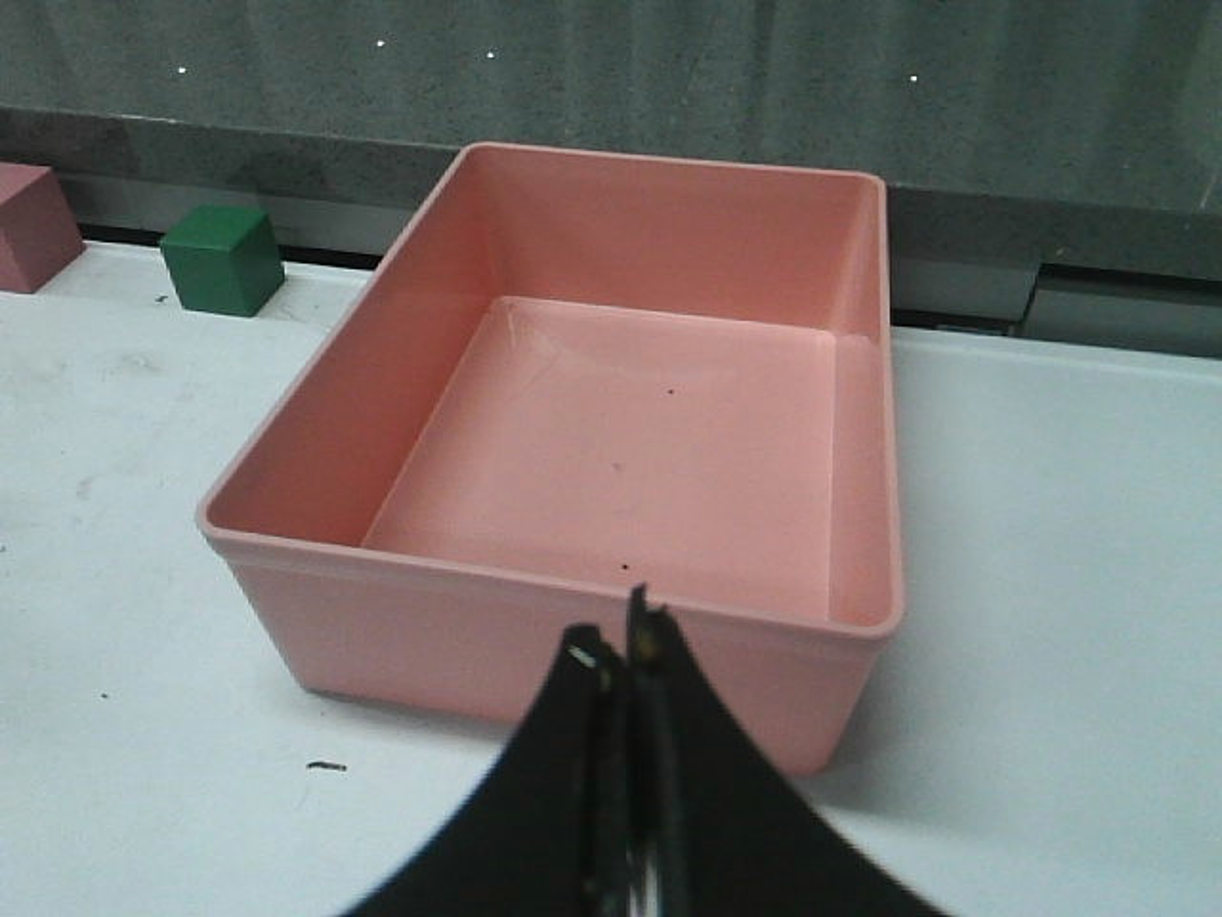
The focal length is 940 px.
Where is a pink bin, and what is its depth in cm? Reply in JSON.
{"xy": [604, 377], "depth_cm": 54.0}
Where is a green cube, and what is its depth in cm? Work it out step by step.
Pixel: (222, 256)
Edge pixels: (206, 204), (238, 314)
Span in the image = sqrt((238 - 206)^2 + (314 - 204)^2) = 115 px
True span ≈ 7.2 cm
Distance = focal length * true span / span in the image = 940 * 7.2 / 115 = 58.9 cm
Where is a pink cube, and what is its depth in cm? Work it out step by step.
Pixel: (41, 237)
Edge pixels: (42, 167), (42, 285)
Span in the image = 285 - 167 = 118 px
True span ≈ 7.6 cm
Distance = focal length * true span / span in the image = 940 * 7.6 / 118 = 60.5 cm
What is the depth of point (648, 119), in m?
0.59
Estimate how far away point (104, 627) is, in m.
0.42
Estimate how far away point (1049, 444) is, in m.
0.50
